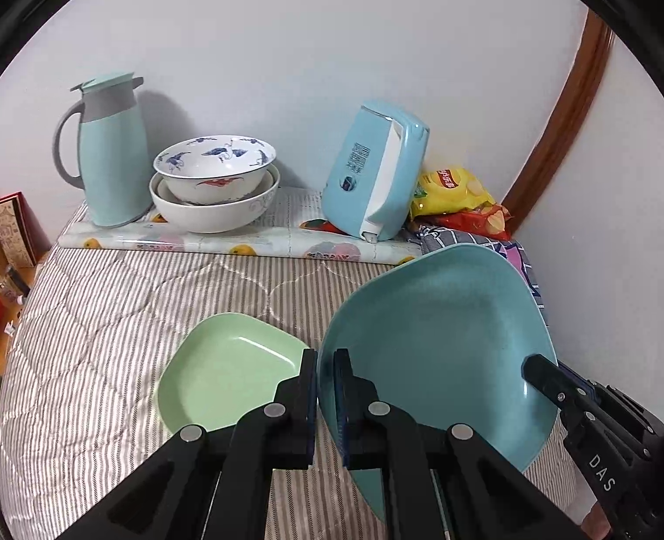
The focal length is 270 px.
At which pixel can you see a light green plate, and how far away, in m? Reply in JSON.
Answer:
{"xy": [227, 370], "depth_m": 0.238}

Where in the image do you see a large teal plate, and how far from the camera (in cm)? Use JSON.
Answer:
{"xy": [438, 348], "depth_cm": 13.9}

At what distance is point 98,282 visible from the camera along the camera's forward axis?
0.261 m

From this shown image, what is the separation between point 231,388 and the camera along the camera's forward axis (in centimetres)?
23.0

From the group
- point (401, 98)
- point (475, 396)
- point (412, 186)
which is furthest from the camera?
point (401, 98)

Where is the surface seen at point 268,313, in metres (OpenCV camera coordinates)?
(-0.075, 0.050, 0.307)

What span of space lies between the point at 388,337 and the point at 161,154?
38.7cm

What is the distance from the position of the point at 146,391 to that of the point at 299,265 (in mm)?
250

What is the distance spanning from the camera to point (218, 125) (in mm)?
380

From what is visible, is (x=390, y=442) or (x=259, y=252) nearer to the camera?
(x=390, y=442)

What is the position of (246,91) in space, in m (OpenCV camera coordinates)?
(-0.134, -0.291, 0.349)

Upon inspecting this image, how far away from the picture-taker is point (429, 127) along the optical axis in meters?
0.442

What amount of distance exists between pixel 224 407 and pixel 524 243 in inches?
28.69

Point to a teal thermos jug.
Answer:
(109, 151)

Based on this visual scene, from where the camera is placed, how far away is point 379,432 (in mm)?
69

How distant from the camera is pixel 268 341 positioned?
10.04 inches

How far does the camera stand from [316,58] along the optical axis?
32.8cm

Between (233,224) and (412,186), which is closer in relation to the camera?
(412,186)

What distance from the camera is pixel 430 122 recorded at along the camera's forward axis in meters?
0.434

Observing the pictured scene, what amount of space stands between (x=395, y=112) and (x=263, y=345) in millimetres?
329
